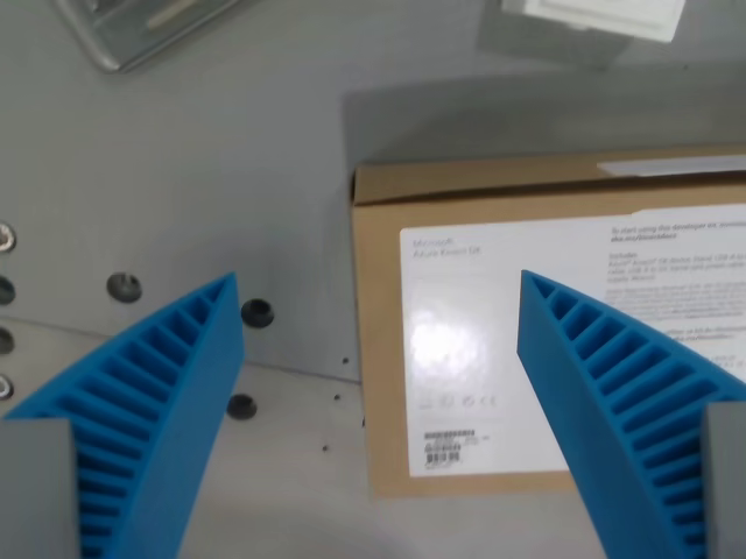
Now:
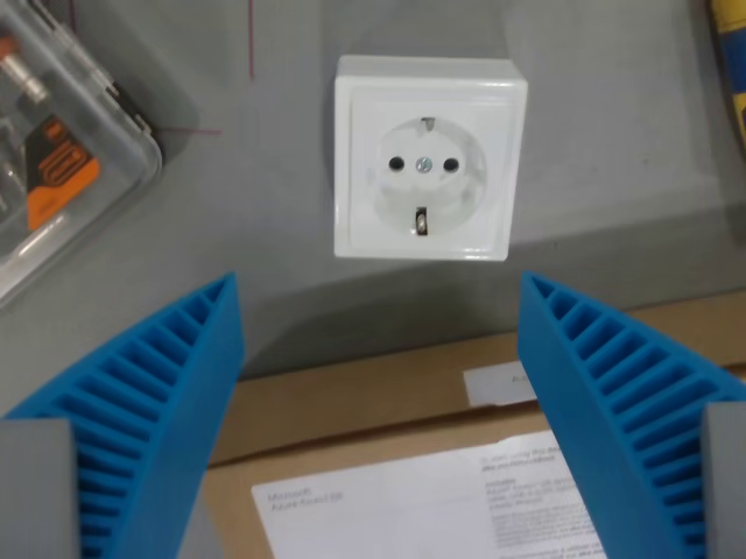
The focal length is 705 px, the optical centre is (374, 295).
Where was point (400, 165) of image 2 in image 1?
out of view
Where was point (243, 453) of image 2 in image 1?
[400, 195]
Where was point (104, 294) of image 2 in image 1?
[266, 53]
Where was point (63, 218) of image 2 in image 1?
out of view
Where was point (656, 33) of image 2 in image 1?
out of view
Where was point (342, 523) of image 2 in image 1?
[472, 279]
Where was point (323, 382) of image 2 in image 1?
[456, 168]
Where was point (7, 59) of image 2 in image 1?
out of view
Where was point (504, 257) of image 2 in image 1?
[671, 38]
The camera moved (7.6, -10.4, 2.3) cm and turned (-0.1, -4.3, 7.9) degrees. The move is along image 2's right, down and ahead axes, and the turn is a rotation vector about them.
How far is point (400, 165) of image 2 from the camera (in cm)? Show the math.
Same point in image 1: out of view, so can't triangulate
Estimated depth ≈ 24.8 cm
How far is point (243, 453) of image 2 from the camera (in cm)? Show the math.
Same point in image 1: (400, 195)
Lens distortion: small
Without the rotation = (400, 195) rotated by (0.1, 4.3, -7.9) degrees = (439, 187)
Shift in y = 187 - 453 = -266 px
Pixels from centre = 187 - 295 = -108 px
Depth = (focal length * move down - pixels from centre * move ahead) / shift = (705 * (-10.4) - (-108) * 2.3) / (-266) = (-7332 - (-248.4)) / (-266) = -7083.6 / (-266) = 26.6 cm
